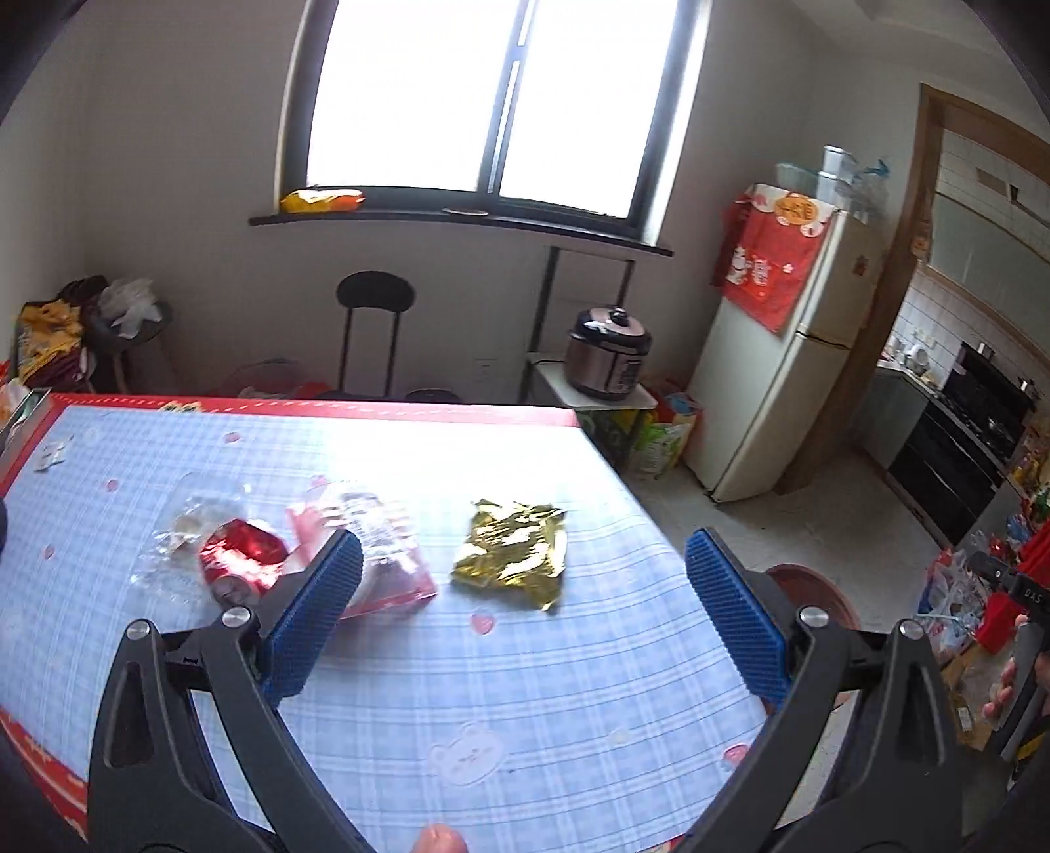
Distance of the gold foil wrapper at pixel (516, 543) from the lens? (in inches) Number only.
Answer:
16.7
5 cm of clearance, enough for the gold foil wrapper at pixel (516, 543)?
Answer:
no
